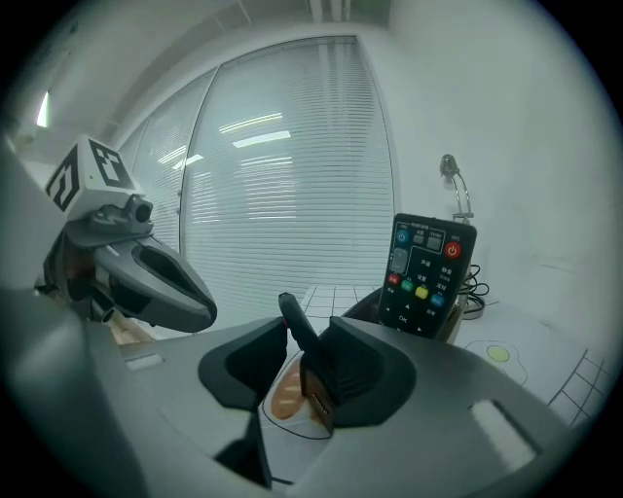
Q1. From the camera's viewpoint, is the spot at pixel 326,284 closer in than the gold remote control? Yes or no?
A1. can't see any gold remote control

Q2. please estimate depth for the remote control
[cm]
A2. 7.1

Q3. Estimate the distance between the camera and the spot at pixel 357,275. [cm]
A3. 55.6

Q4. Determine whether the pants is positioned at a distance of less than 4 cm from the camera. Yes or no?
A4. not in this picture

